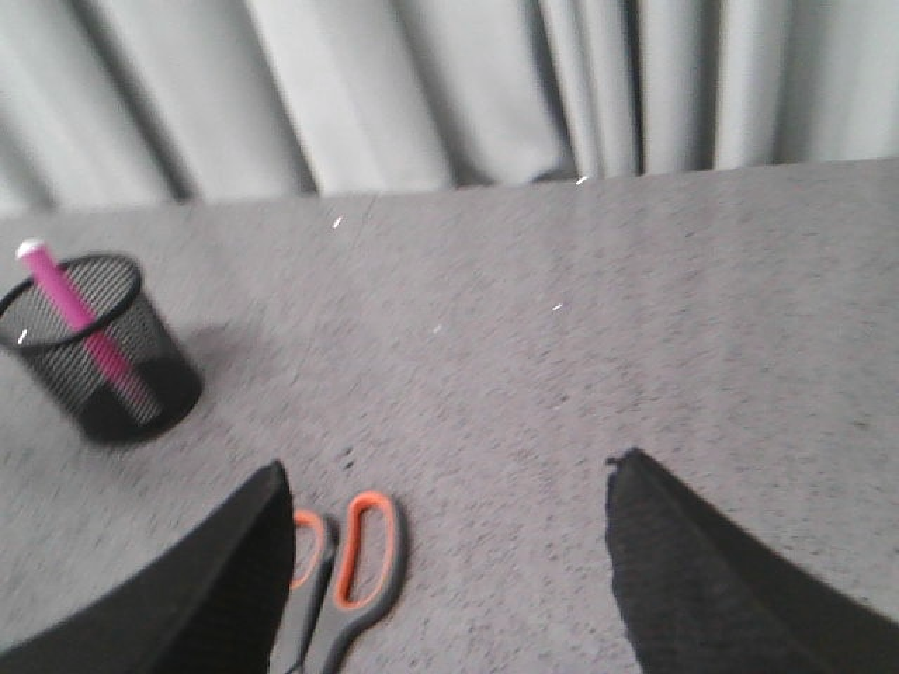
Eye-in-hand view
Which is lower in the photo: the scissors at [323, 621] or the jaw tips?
The scissors at [323, 621].
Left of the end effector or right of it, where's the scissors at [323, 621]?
Left.
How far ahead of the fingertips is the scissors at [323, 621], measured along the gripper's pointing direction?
Approx. 159 mm.
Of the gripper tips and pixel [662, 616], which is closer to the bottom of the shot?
Pixel [662, 616].
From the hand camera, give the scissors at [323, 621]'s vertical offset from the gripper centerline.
Down: 176 mm.
